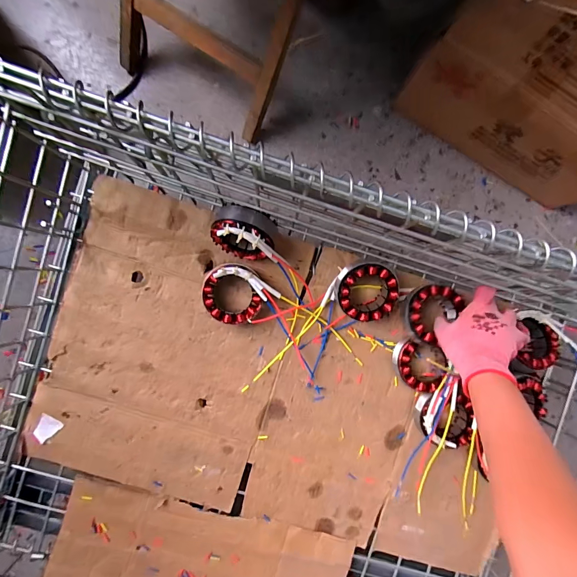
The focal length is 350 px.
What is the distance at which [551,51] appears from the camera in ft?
1.402

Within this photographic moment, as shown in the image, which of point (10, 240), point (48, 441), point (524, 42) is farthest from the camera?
point (48, 441)

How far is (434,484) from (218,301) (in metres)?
0.446

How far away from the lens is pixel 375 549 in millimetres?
556

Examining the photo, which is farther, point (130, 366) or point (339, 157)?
point (339, 157)

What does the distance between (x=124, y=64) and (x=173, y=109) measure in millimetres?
108

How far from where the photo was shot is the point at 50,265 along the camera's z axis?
50.2 cm

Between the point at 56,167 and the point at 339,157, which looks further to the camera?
the point at 339,157

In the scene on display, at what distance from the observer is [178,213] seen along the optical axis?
50.3 cm

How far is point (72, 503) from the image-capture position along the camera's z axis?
51.7cm

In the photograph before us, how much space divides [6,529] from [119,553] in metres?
0.180

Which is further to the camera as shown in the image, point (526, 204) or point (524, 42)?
point (526, 204)

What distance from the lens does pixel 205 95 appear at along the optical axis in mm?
645

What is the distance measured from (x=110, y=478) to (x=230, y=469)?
0.181 m

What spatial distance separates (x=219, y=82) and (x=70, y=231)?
0.377m

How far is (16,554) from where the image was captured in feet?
1.776

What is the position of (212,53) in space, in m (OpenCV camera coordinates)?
(-0.122, -0.380, 0.564)

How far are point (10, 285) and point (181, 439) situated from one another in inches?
12.24

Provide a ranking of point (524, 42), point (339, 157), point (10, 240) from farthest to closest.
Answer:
point (339, 157) → point (524, 42) → point (10, 240)

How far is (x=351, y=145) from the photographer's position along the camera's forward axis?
66.7 cm

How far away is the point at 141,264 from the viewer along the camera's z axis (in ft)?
1.716

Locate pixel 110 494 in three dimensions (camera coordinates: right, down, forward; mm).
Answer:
(-270, 312, 528)

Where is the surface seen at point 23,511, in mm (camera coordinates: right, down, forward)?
(-412, 347, 542)
